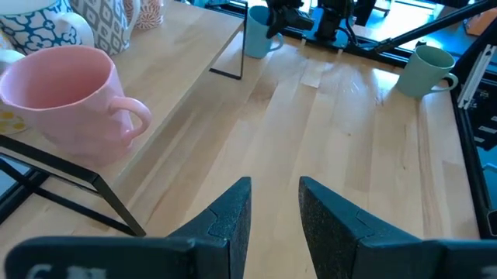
Could a small rightward step, from the camera's view, help line the gripper up with the yellow-dotted mug at (12, 125)?
Options: no | yes
no
Starting a slow upward pan at the bottom of the picture, which would a viewer see before the other: the yellow-dotted mug at (12, 125) or the blue-flowered mug at (40, 23)?
Options: the yellow-dotted mug | the blue-flowered mug
the yellow-dotted mug
